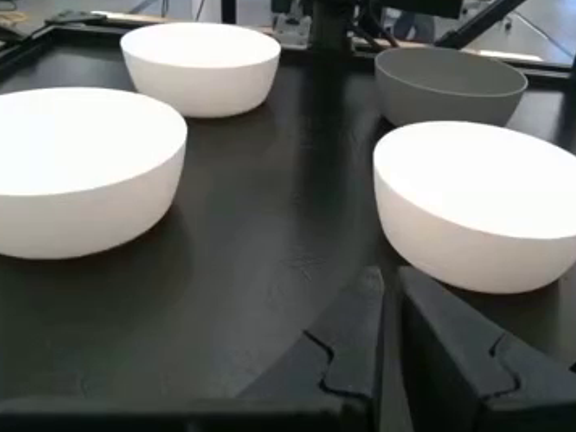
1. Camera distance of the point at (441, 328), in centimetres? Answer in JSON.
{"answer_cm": 7.4}
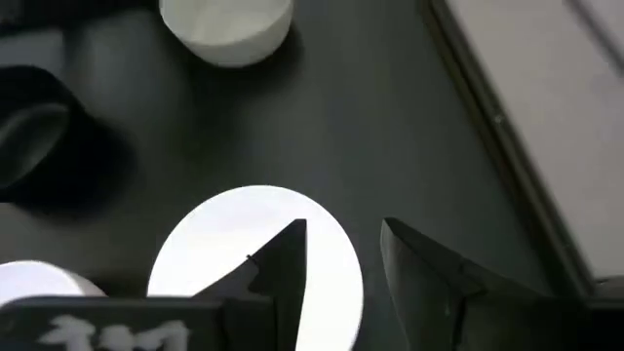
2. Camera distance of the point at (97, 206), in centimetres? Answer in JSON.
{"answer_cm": 35.5}
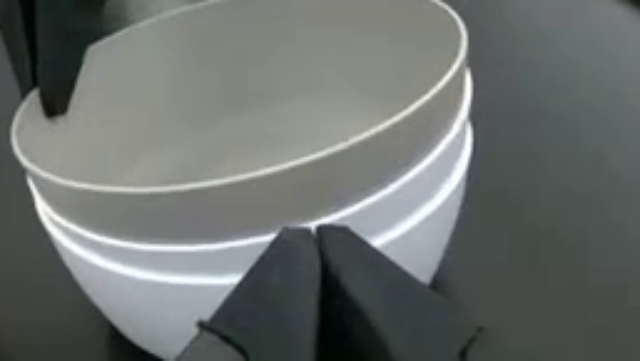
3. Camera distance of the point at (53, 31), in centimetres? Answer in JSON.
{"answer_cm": 29.9}
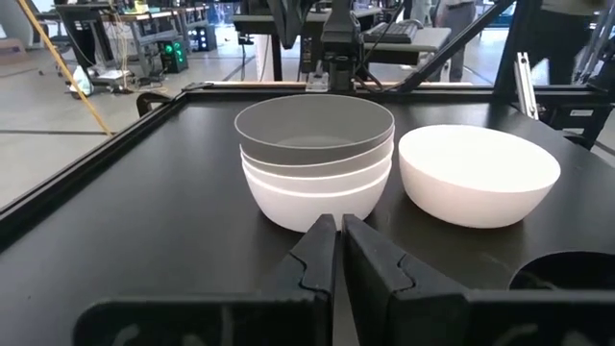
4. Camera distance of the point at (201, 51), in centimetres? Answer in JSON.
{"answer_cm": 540.2}
